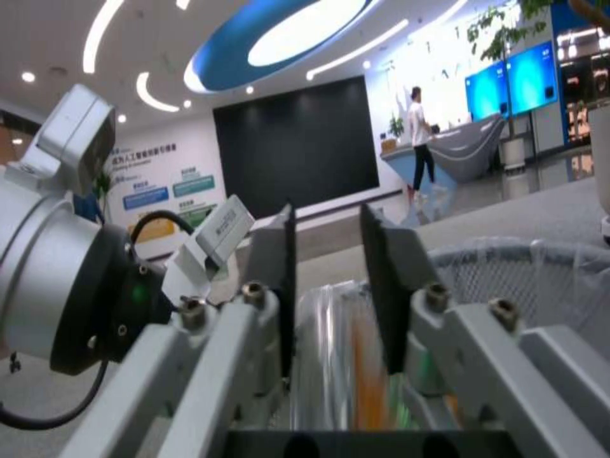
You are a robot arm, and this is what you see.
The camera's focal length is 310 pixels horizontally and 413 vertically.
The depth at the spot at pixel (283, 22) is 5.02 m.
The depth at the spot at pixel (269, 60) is 5.97 m.
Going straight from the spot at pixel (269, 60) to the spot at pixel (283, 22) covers 1.00 m.
